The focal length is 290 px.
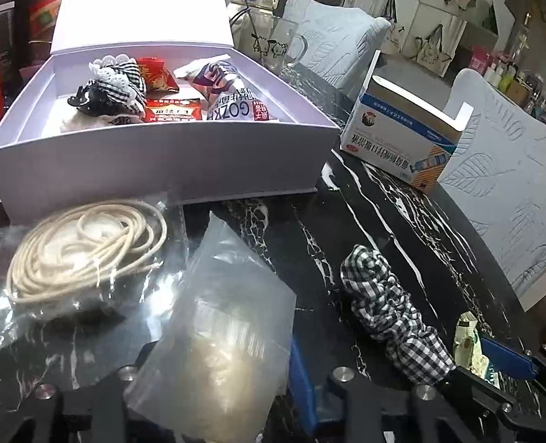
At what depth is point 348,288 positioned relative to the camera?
0.150 m

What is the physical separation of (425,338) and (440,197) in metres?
0.252

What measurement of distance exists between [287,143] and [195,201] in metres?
0.070

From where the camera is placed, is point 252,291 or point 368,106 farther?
point 368,106

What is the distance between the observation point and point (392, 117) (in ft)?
0.864

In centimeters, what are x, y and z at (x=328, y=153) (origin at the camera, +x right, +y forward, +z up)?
(4.1, 20.4, 5.0)

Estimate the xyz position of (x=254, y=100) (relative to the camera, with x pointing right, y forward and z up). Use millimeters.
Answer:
(-14, 241, 109)

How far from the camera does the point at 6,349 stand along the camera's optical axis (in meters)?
0.078

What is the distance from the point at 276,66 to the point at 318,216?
1.049 ft

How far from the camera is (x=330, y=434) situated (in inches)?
2.55

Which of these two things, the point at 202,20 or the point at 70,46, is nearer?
the point at 70,46

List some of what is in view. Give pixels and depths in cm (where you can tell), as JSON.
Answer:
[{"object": "glass mug", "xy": [281, 43]}, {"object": "translucent plastic pouch", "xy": [224, 349], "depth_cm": 8.0}, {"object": "open lilac box", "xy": [159, 163], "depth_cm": 14.6}, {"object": "black marble table", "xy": [397, 228], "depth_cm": 23.2}]

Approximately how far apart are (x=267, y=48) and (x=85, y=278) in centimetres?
40.3

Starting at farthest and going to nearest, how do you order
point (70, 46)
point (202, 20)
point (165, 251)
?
point (202, 20) → point (70, 46) → point (165, 251)

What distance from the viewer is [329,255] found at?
0.183m

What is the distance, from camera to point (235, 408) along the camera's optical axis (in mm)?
75

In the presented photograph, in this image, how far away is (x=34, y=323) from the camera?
0.093 m

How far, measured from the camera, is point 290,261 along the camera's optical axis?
0.170 meters
